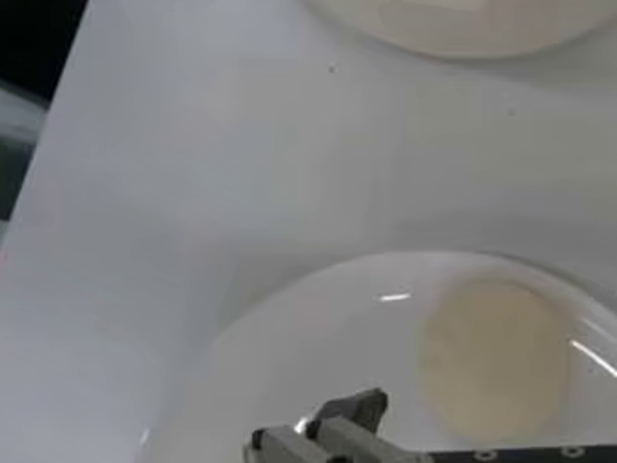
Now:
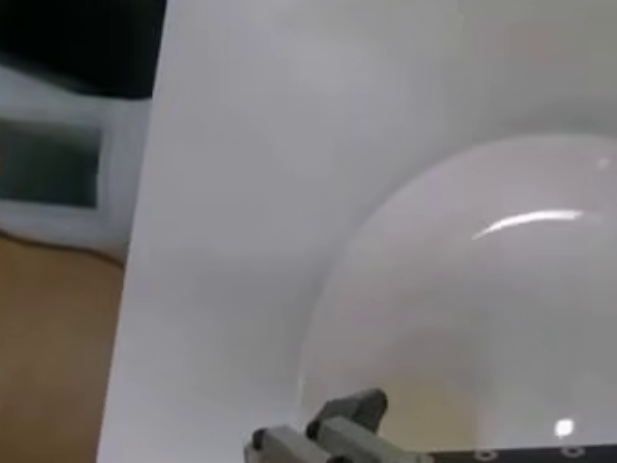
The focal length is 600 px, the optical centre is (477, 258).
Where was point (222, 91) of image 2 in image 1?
[111, 152]
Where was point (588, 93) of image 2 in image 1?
[511, 199]
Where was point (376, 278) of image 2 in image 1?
[236, 381]
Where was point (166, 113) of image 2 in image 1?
[46, 169]
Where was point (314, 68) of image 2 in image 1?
[214, 138]
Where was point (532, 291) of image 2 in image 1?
[412, 417]
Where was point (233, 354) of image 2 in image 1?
[65, 446]
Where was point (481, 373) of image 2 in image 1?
out of view
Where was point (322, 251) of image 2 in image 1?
[186, 341]
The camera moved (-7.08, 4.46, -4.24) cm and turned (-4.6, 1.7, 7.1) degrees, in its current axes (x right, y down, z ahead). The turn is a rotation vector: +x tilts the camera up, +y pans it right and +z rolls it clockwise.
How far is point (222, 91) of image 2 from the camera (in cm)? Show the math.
Match in image 1: (111, 152)
Lens distortion: small
Corrected for the turn = (111, 152) rotated by (4.6, -1.7, -7.1) degrees = (67, 148)
Disparity in x = 67 - 222 = -155 px
Pixels from centre = 67 - 477 = -410 px
Depth = (focal length * move right - pixels from centre * move ahead) / disparity = (600 * (-7.08) - (-410) * (-4.24)) / (-155) = (-4248 - 1738.4) / (-155) = -5986.4 / (-155) = 38.6 cm
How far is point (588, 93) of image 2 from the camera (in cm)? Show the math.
Match in image 1: (511, 199)
Lens distortion: small
Corrected for the turn = (511, 199) rotated by (4.6, -1.7, -7.1) degrees = (483, 147)
Disparity in x = 483 - 588 = -105 px
Pixels from centre = 483 - 477 = 6 px
Depth = (focal length * move right - pixels from centre * move ahead) / disparity = (600 * (-7.08) - 6 * (-4.24)) / (-105) = (-4248 - (-25.44)) / (-105) = -4222.56 / (-105) = 40.2 cm
